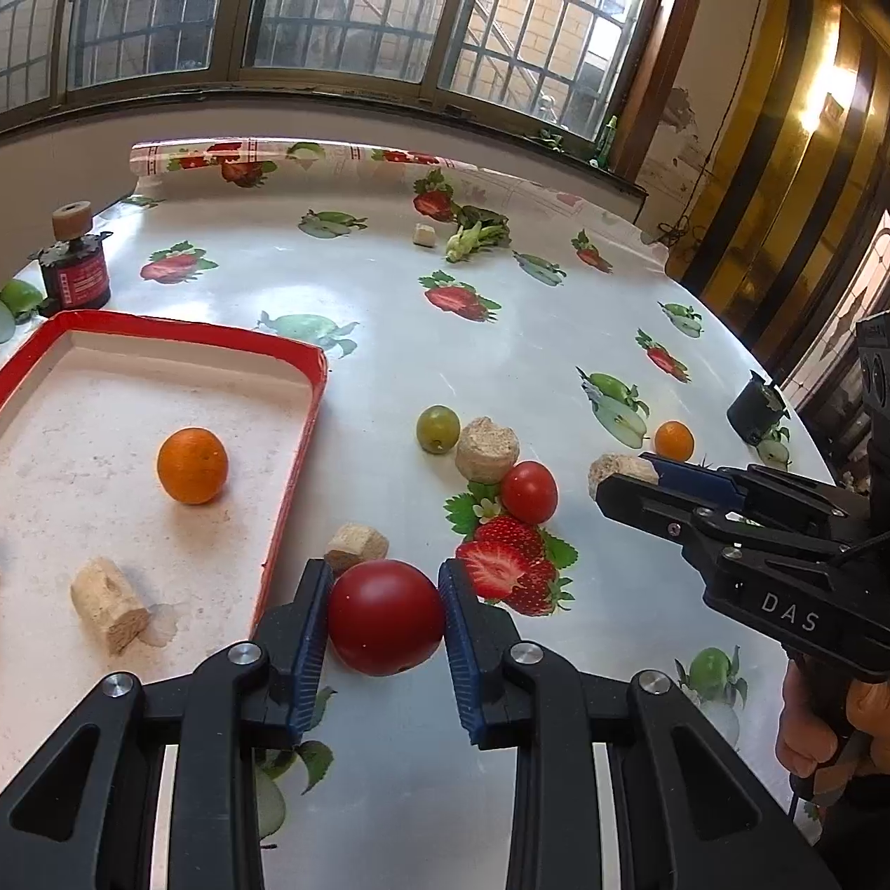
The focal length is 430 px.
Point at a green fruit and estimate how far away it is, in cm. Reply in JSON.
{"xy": [437, 430], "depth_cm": 23.9}
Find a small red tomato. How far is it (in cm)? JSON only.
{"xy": [530, 492], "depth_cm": 21.9}
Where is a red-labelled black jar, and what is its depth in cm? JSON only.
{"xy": [76, 270], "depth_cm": 24.7}
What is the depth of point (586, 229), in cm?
57.6
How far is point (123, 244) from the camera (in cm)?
35.7
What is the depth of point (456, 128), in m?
0.974
